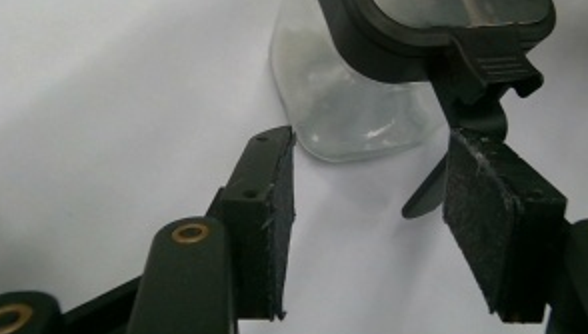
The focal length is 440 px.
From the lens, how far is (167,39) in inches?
7.97

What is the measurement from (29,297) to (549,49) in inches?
11.42

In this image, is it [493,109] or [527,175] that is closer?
[527,175]

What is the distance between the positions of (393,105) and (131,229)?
132mm

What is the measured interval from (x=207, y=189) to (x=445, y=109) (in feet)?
0.333

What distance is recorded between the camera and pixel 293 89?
0.675 feet

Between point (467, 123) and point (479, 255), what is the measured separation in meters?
0.041

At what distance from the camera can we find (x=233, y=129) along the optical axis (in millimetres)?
191

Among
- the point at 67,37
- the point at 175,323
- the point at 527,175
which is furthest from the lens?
the point at 67,37

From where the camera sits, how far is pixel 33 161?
0.169 meters

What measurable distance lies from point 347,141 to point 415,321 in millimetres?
83

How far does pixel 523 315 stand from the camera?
0.075 m

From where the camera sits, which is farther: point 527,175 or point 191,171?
point 191,171

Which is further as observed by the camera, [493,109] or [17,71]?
[17,71]

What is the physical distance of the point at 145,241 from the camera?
16.6 cm

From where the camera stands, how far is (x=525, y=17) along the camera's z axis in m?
0.131

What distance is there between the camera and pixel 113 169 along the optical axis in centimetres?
17.4

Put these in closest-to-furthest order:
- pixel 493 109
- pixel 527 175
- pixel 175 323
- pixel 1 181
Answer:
pixel 175 323
pixel 527 175
pixel 493 109
pixel 1 181

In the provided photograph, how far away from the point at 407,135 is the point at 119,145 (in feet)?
0.423

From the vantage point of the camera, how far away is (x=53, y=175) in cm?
16.9

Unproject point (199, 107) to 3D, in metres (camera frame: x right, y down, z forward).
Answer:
(-0.041, -0.026, 0.192)

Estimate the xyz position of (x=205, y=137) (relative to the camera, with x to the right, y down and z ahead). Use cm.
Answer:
(-3.7, -1.3, 18.7)

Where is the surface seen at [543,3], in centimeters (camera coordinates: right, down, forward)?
(8.2, -5.4, 13.5)
